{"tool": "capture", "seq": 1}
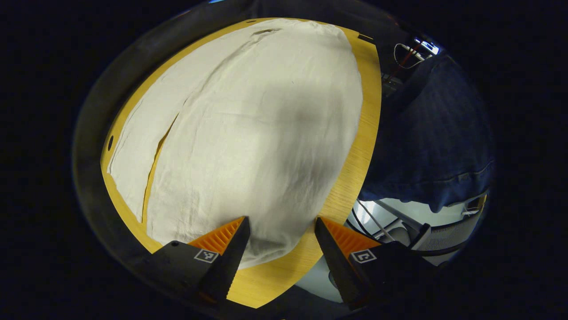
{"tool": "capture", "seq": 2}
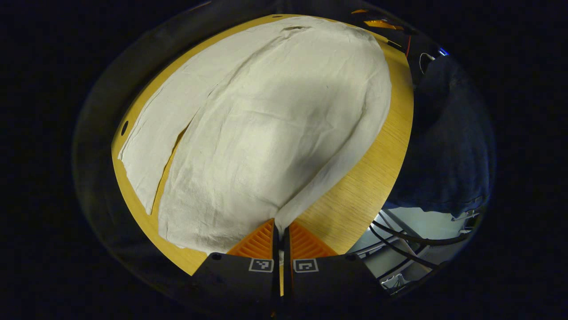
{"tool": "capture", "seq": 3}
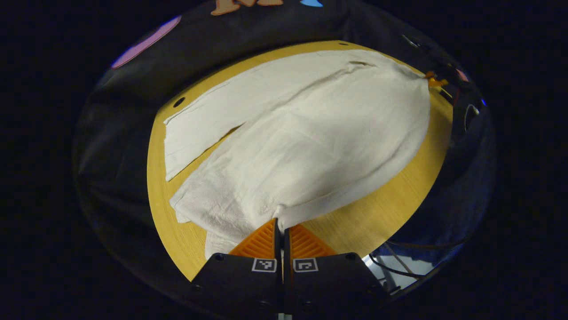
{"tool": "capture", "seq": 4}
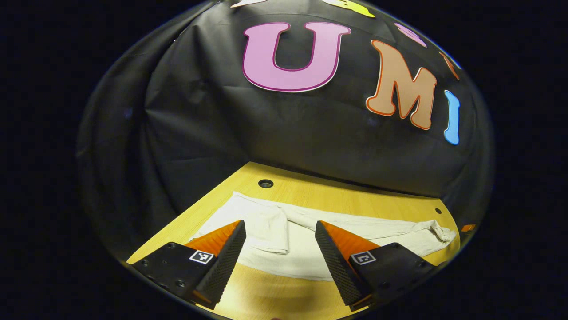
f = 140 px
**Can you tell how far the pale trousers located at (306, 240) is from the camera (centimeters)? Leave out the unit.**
28.4

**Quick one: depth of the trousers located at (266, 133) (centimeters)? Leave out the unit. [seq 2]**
14.5

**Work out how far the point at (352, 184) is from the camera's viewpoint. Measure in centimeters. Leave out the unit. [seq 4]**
50.8

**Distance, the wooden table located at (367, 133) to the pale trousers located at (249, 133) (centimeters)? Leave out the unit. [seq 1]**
14.9

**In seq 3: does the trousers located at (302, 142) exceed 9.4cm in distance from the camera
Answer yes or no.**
yes

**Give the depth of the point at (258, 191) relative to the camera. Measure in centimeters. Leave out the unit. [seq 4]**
45.0

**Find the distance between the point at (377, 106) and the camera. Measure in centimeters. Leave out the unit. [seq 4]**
30.0

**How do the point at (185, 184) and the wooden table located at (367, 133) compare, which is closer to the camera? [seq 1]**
point at (185, 184)

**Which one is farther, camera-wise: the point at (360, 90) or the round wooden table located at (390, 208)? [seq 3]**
point at (360, 90)

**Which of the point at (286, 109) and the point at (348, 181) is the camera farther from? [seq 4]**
point at (348, 181)

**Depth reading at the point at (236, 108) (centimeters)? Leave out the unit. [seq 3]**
22.6

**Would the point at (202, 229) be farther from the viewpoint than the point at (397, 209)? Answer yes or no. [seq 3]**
yes

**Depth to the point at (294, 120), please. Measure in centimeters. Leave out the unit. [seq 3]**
19.2

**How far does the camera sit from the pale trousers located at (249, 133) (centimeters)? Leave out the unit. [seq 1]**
14.6

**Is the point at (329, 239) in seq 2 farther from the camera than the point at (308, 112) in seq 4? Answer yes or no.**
no

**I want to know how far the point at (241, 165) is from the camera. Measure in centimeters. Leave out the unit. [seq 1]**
14.4

